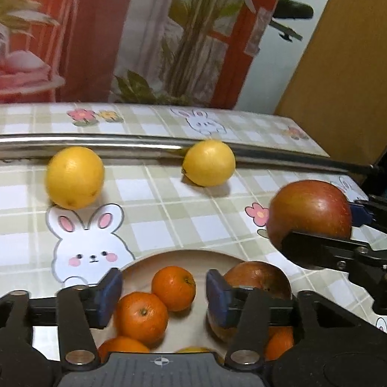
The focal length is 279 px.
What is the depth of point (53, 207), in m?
0.24
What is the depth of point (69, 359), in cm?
5.7
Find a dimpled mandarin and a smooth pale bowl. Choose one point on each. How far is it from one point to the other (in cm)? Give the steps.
Dimpled mandarin: at (174, 288), depth ≈ 18.2 cm
Smooth pale bowl: at (137, 269), depth ≈ 19.5 cm
Gap across the image ≈ 2.8 cm
Depth gap = 19.5 - 18.2 = 1.3 cm
Straight-line distance = √(gap across the image² + depth gap²) = √(2.8² + 1.3²) = 3.1 cm
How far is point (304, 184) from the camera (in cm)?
16.5
